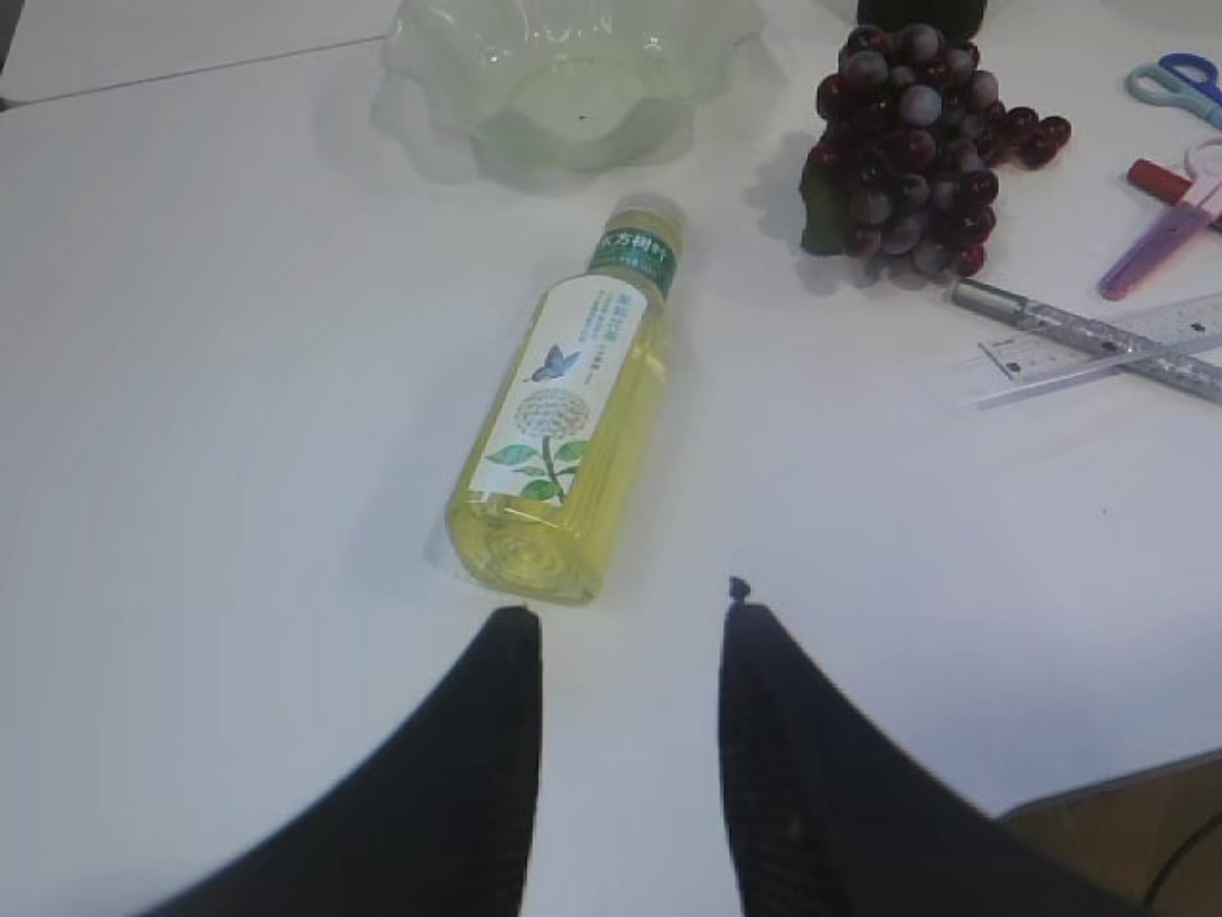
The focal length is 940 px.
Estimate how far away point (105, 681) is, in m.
0.378
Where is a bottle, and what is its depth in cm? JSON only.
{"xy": [541, 495], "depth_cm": 34.5}
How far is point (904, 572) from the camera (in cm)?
38.0
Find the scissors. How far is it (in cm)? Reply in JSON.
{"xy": [1198, 209], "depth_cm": 47.3}
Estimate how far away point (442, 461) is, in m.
0.432
